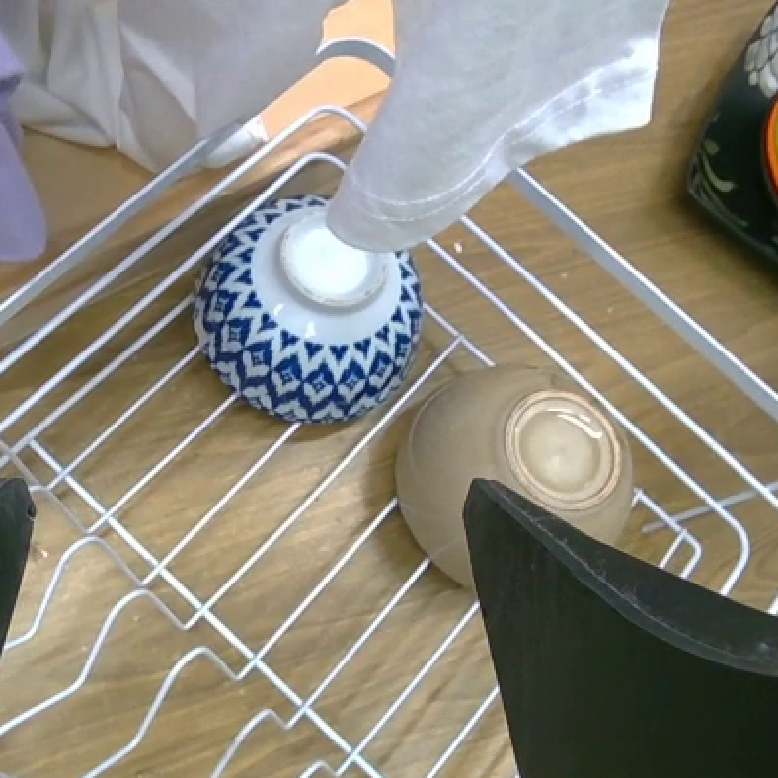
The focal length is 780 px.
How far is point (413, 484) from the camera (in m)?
0.353
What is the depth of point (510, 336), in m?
0.430
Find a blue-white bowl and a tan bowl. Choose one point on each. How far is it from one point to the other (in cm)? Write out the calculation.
Blue-white bowl: pixel (309, 307), depth: about 33.8 cm
Tan bowl: pixel (512, 463), depth: about 32.4 cm
Offset in the image plane: about 10.8 cm
Depth offset = 33.8 - 32.4 = 1.4 cm
Distance = sqrt(offset in the image plane^2 + depth offset^2) = sqrt(10.8^2 + 1.4^2) = 10.9 cm
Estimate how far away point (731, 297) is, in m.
0.461
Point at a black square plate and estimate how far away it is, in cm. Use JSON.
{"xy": [739, 164], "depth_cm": 47.0}
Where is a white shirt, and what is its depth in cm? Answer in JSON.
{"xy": [512, 58], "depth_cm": 17.4}
